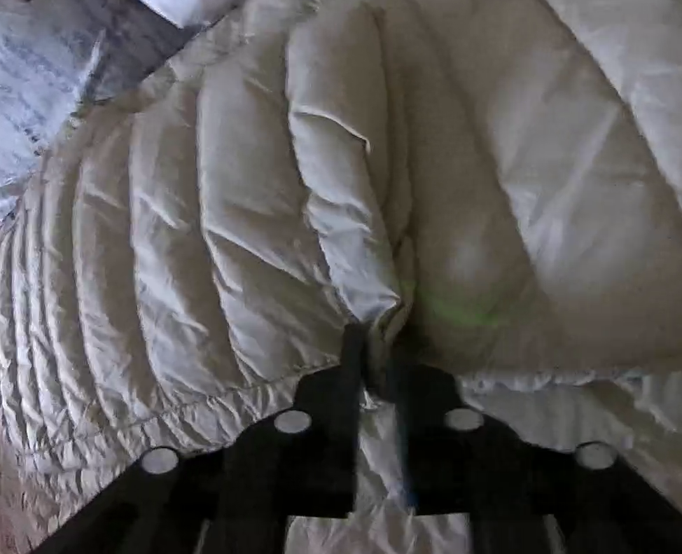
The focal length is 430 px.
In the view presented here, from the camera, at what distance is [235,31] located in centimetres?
22.4

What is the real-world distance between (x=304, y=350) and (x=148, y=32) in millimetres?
277

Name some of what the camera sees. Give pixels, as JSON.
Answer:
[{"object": "jacket", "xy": [585, 127]}, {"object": "sleeve", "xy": [235, 232]}]

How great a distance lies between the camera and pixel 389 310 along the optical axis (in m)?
0.12

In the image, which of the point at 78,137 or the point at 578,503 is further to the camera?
the point at 78,137

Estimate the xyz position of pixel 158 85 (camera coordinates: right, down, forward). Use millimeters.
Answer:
(-129, -129, 258)

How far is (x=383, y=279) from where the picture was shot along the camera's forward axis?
4.92 inches

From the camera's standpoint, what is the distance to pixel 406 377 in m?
0.10

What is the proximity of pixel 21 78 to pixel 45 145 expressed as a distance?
7.6 cm

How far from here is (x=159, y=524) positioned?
5.8cm

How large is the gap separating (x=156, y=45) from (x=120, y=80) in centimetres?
4.1

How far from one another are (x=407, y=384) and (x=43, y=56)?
13.98 inches

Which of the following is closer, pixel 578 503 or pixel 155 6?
pixel 578 503

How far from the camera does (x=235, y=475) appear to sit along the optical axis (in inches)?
2.72

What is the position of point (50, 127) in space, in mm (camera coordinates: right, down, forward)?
(-264, -125, 304)

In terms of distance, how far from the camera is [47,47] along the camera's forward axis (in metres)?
0.24

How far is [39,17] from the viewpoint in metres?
0.22
